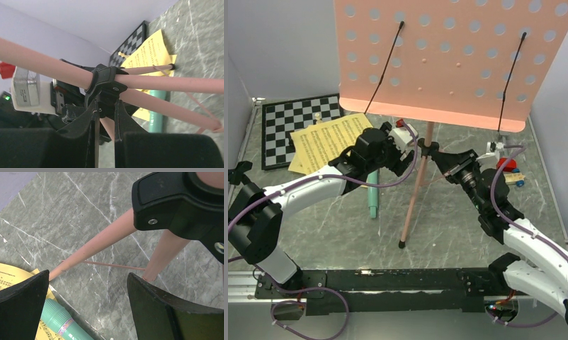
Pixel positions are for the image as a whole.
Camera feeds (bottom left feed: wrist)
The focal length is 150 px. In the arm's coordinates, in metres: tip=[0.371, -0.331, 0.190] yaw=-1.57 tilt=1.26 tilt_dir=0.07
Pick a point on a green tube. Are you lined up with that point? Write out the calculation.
Green tube: pixel (61, 322)
Spot straight below the gripper: (108, 295)
Error right in the picture: about -0.082 m
Error up in the picture: about -0.052 m
Picture right, in the arm's axes = (cos(yaw), sin(yaw)) = (cos(-1.57), sin(-1.57)) = (0.001, -1.000)
Picture up, in the arm's axes = (-sin(yaw), cos(yaw)) = (1.000, 0.001)
Move = error right * picture right + error up * picture up = -0.082 * (0.001, -1.000) + (-0.052) * (1.000, 0.001) = (-0.052, 0.082) m
Target = tip + move = (0.371, -0.331) + (-0.052, 0.082) = (0.319, -0.249) m
Length of the move = sqrt((-0.052)^2 + 0.082^2) = 0.097 m
Lined up (within 0.02 m)? 0.097 >= 0.02, so no
